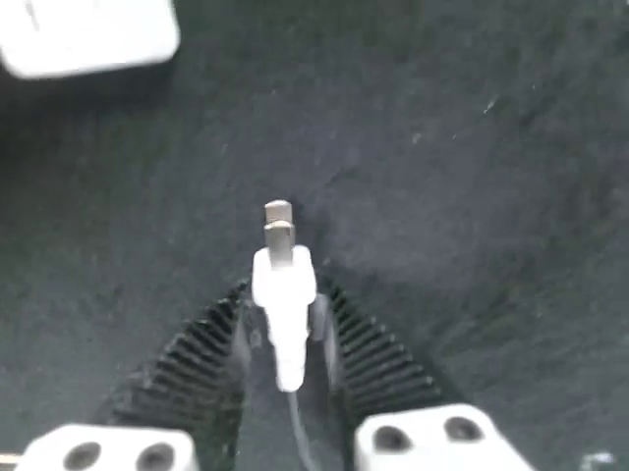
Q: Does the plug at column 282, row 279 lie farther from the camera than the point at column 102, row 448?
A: Yes.
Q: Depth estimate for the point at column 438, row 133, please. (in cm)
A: About 11.2 centimeters.
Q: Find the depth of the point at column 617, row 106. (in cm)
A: About 11.1 centimeters.
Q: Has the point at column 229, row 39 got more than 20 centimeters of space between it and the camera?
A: No.
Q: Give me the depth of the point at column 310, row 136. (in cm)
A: About 11.2 centimeters.
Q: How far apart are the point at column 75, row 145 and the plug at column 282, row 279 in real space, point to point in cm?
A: About 6.1 centimeters.
